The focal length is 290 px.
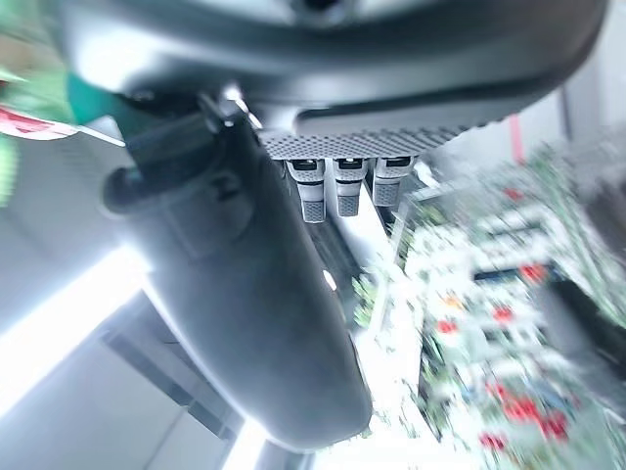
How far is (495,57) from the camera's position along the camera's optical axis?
4.3 centimetres

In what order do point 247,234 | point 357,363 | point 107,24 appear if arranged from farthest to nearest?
point 357,363
point 247,234
point 107,24

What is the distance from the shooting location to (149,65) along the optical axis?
0.043m

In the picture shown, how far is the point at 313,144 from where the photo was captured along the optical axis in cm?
9.1

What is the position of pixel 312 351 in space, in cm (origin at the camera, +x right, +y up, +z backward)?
(0.0, -2.5, -6.7)

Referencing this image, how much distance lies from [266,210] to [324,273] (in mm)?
23

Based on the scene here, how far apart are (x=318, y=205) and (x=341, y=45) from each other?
133 millimetres

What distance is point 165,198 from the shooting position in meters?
0.051

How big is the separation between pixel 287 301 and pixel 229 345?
16 mm

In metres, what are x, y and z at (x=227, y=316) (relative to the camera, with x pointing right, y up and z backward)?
(-0.017, -0.016, -0.061)

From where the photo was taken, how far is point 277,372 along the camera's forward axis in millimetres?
67

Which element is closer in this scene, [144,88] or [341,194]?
[144,88]

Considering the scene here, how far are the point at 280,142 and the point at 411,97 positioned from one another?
0.144ft

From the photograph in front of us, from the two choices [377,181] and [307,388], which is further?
[377,181]

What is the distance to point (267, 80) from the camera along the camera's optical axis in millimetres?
45

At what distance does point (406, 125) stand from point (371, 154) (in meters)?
0.043

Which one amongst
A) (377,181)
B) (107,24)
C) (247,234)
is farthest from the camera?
(377,181)

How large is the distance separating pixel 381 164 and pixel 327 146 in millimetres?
62

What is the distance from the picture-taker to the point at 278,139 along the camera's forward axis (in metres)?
0.082

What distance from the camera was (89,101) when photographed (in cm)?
4.7

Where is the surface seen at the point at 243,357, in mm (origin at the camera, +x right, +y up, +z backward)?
(-15, -25, -64)

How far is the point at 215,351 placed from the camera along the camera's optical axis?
63 mm
